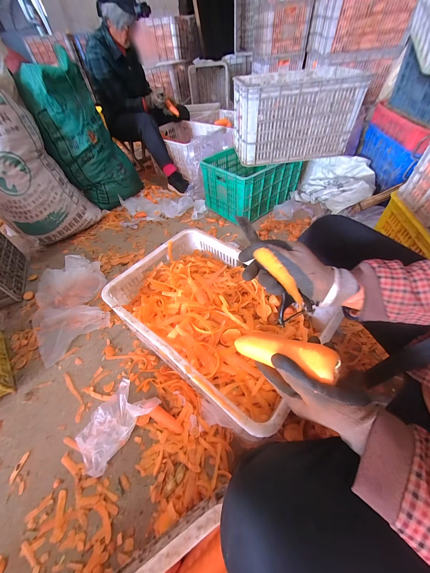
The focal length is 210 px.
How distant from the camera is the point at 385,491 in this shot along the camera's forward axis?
194 millimetres

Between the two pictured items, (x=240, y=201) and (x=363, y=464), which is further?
(x=240, y=201)

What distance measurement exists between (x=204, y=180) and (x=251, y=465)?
1.192 metres

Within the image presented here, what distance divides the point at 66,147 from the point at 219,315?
123.4cm

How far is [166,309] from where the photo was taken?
542 mm

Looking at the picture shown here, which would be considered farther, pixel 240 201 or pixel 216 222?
pixel 216 222

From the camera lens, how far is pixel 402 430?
22.1cm

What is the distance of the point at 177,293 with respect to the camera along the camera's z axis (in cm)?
54.5

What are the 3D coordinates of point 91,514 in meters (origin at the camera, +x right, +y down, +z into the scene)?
(-0.284, 0.526, 0.484)

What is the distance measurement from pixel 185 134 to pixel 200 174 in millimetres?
559

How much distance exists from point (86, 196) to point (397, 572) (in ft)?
5.277

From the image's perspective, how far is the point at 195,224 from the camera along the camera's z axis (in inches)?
46.37

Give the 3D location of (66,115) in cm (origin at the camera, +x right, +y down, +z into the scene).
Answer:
(-70.8, -81.3, 99.1)

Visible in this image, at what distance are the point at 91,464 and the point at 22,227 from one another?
3.616ft

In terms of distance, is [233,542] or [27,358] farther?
[27,358]

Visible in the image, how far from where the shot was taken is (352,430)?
0.231m

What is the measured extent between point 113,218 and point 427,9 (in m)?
1.560

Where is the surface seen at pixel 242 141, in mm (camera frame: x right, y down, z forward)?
(128, -670, 955)

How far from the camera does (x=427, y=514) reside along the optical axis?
173 millimetres

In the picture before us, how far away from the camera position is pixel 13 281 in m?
0.907

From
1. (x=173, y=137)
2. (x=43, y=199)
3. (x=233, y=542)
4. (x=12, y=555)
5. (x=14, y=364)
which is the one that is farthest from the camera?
(x=173, y=137)

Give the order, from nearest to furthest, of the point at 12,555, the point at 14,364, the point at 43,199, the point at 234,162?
the point at 12,555 → the point at 14,364 → the point at 43,199 → the point at 234,162

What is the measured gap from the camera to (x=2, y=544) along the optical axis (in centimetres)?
46.4
